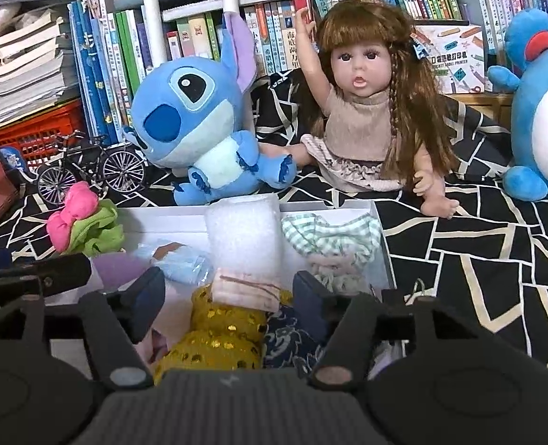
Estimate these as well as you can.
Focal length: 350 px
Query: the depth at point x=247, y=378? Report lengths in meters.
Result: Somewhere near 0.063 m.
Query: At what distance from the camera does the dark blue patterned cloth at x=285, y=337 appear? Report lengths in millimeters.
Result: The camera is 200 mm from the dark blue patterned cloth at x=285, y=337.
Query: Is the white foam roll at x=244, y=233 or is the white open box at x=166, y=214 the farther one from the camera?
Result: The farther one is the white open box.
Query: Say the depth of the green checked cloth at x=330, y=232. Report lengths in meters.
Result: The depth is 0.252 m.
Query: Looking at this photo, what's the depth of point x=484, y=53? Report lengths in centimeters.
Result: About 40.2 cm.
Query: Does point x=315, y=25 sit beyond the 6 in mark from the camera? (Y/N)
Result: Y
